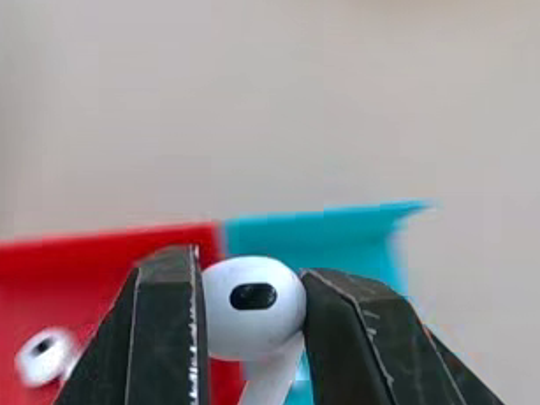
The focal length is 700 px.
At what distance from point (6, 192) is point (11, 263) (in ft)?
0.112

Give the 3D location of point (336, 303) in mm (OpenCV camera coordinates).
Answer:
(8, 12, 85)

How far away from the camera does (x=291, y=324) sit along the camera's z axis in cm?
9.8

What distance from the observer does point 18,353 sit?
216 mm

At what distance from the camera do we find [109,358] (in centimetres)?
6.8

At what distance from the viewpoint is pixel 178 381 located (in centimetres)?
6.4

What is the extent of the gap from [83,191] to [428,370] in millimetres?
194

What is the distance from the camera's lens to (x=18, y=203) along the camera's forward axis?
0.775ft

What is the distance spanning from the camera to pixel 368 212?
0.811 ft

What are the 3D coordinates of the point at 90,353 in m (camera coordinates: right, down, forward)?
(-0.018, 0.015, 0.069)

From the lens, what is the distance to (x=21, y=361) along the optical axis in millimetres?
209

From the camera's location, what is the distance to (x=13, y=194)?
23.7 cm

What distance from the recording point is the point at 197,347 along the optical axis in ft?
0.226

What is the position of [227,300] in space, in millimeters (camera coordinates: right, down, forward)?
(-6, 13, 95)

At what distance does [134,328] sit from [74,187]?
183 mm
